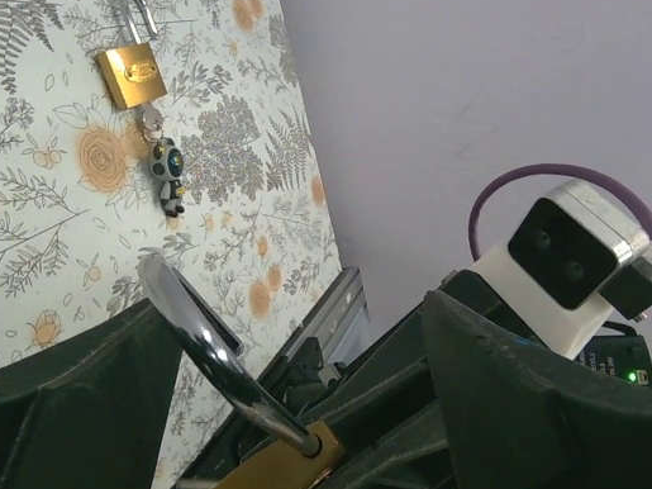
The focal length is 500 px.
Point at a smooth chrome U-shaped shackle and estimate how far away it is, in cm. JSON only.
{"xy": [209, 361], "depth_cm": 9.6}
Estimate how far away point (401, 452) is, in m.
0.173
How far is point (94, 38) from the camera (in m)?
0.337
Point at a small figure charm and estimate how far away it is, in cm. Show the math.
Location: (167, 158)
Opposite edges: (165, 137), (168, 215)
Span in pixels = sqrt((168 - 165)^2 + (215 - 137)^2) = 78 px
Actual span ≈ 5.9 cm
Depth = focal length * actual span / span in pixels = 500 * 5.9 / 78 = 37.8 cm
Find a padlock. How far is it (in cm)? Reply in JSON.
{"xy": [131, 70], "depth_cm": 34.4}
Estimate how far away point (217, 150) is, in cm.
46.0
